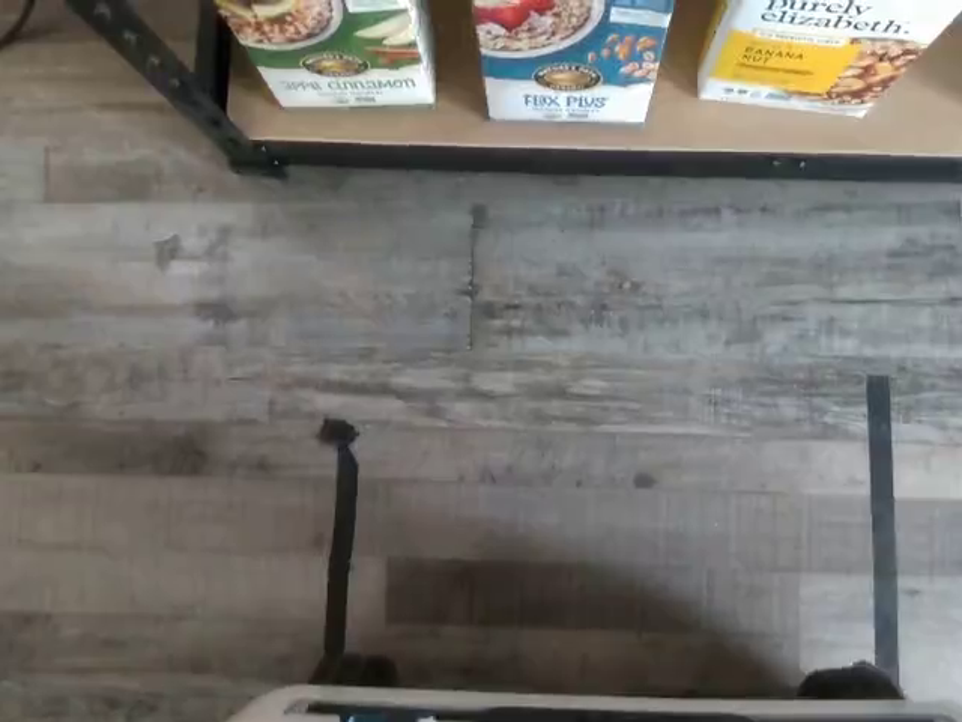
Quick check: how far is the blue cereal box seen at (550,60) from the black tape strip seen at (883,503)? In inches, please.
18.0 inches or so.

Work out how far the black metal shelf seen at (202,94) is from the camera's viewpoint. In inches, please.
Somewhere near 26.0 inches.

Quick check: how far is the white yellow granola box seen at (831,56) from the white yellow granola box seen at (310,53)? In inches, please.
roughly 14.3 inches

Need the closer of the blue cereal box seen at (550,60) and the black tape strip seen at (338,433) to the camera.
It looks like the blue cereal box is nearer.

